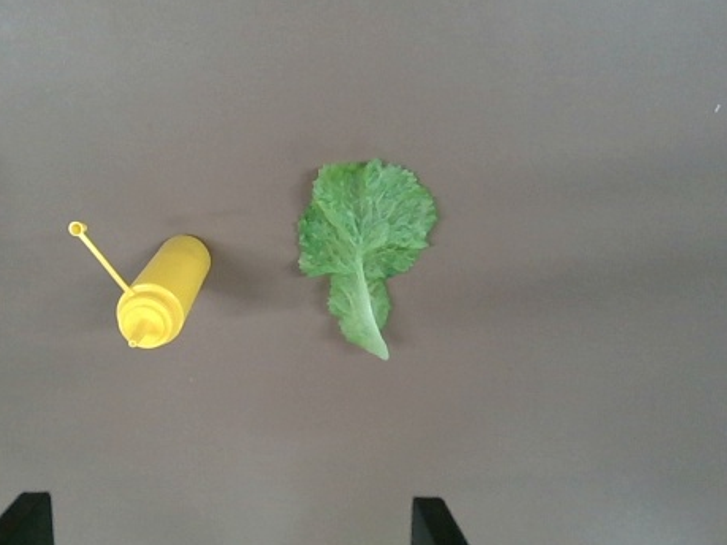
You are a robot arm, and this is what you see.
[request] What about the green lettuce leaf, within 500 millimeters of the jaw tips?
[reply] yes
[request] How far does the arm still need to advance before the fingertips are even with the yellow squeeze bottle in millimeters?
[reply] 268 millimeters
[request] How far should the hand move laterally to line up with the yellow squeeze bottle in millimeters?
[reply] left by 66 millimeters
